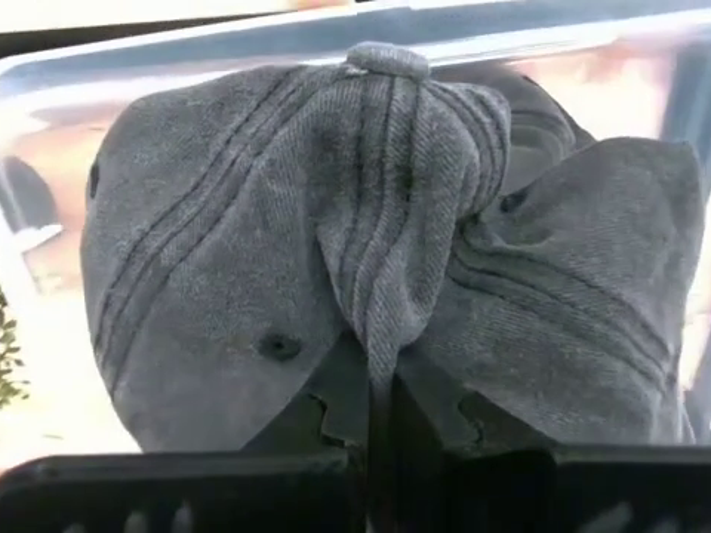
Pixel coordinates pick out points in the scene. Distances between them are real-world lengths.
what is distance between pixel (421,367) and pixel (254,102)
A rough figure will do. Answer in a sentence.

Measured point to point, pixel (421,367) and pixel (254,102) are 7 cm apart.

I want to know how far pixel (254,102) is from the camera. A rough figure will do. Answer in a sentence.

The scene depth at pixel (254,102) is 11 cm.

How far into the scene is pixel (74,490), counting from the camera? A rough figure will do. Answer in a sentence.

The distance between the lens and pixel (74,490) is 3 cm.

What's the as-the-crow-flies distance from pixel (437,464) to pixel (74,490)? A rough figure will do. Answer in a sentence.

A string stretched from pixel (437,464) to pixel (74,490) would measure 4 cm.

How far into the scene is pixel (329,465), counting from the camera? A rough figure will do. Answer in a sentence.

Seen from the camera, pixel (329,465) lies at a depth of 4 cm.

